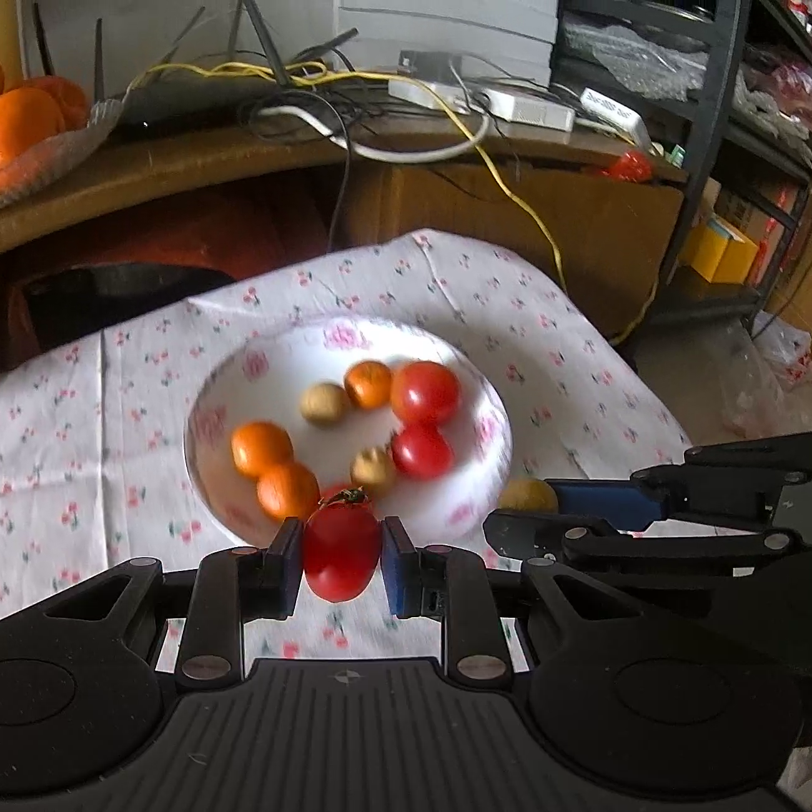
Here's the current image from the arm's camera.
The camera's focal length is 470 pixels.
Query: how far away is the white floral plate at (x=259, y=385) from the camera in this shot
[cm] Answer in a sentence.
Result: The white floral plate at (x=259, y=385) lies at roughly 29.7 centimeters from the camera.
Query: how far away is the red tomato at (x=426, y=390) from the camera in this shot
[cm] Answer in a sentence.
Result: The red tomato at (x=426, y=390) lies at roughly 26.1 centimeters from the camera.
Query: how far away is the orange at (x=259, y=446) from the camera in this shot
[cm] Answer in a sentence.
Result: The orange at (x=259, y=446) lies at roughly 24.2 centimeters from the camera.
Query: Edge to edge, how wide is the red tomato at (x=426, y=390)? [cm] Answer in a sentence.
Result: To fit around the red tomato at (x=426, y=390), the fingers should spread 4.1 centimeters.
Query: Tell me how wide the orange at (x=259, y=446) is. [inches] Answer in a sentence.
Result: The span of the orange at (x=259, y=446) from edge to edge is 1.2 inches.
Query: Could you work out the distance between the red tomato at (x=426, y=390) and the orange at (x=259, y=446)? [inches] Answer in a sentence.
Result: As the crow flies, the red tomato at (x=426, y=390) to the orange at (x=259, y=446) is 3.8 inches.
